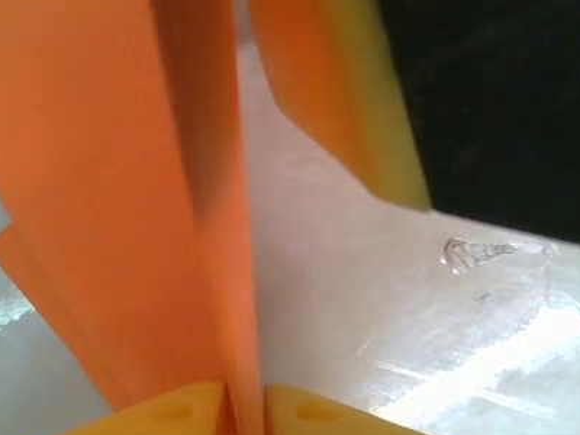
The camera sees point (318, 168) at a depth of 10 cm.
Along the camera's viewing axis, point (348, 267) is 10 cm out.
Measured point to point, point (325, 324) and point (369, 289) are 1 cm apart.
